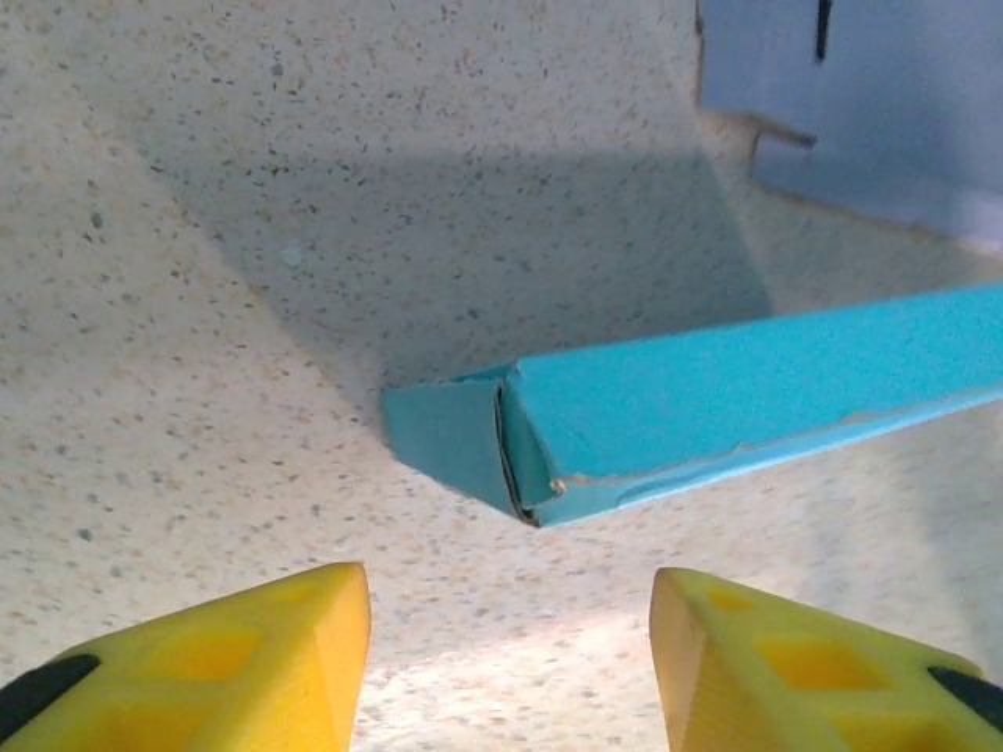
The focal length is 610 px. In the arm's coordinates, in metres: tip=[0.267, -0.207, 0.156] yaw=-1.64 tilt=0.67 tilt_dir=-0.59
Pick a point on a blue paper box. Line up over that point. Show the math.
Blue paper box: pixel (561, 437)
Spot straight below the gripper: (368, 500)
Offset right in the image ≈ 0.011 m
Offset up in the image ≈ 0.025 m
Image right, in the arm's axes = (cos(yaw), sin(yaw)) = (cos(-1.64), sin(-1.64)) = (-0.069, -0.998)
Image up, in the arm's axes = (-sin(yaw), cos(yaw)) = (0.998, -0.069)
Move = offset right × image right + offset up × image up = 0.011 × (-0.069, -0.998) + 0.025 × (0.998, -0.069) = (0.024, -0.013) m
Goal = tip + move = (0.267, -0.207) + (0.024, -0.013) = (0.291, -0.220) m
Length of the move = √(0.024² + (-0.013)²) = 0.027 m
Lined up before moving (within 0.02 m)? 0.027 ≥ 0.02, so no
